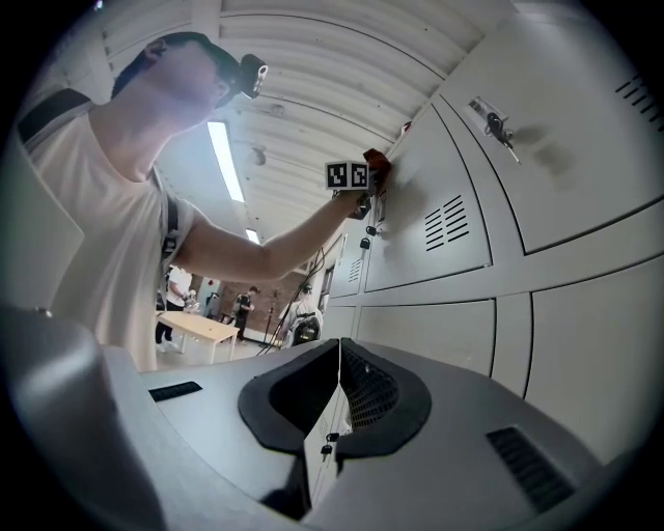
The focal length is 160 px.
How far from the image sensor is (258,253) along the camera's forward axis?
300 mm

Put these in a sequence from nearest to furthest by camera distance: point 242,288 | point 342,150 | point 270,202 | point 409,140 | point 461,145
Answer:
point 461,145
point 409,140
point 342,150
point 270,202
point 242,288

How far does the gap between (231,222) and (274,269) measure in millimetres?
3939

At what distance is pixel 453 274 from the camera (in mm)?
144

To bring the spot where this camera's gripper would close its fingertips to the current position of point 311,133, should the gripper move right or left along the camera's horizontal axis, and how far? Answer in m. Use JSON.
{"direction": "left", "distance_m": 0.212}

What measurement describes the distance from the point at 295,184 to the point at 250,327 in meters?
4.251

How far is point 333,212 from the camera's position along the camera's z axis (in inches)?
13.90

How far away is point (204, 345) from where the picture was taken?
1.960m

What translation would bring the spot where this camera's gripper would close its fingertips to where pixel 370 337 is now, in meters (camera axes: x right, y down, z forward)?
(0.071, 0.076, 0.149)

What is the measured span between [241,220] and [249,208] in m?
0.677

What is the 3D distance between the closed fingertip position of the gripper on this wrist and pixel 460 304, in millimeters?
131

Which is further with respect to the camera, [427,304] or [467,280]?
[427,304]

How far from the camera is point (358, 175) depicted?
0.315m

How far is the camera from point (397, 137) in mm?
1142

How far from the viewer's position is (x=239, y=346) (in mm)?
3779

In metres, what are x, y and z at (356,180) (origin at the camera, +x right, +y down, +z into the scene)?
(0.048, -0.181, 0.317)

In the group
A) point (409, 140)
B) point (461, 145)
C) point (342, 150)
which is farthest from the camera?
point (342, 150)

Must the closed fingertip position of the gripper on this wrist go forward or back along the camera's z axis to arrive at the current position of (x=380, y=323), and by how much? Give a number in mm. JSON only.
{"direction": "forward", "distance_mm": 138}

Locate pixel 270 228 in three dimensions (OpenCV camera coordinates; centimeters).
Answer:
(-143.5, -78.8, 332.7)

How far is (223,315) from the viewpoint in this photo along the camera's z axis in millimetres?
3894

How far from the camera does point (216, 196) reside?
8.047ft

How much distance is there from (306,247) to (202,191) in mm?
3438

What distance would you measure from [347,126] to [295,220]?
195.3 cm

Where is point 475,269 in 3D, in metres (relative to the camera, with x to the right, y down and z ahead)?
(0.134, 0.005, 0.119)

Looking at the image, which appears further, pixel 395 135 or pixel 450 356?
pixel 395 135

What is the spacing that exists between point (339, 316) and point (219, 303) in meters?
4.929

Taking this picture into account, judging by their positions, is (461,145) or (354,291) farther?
(354,291)
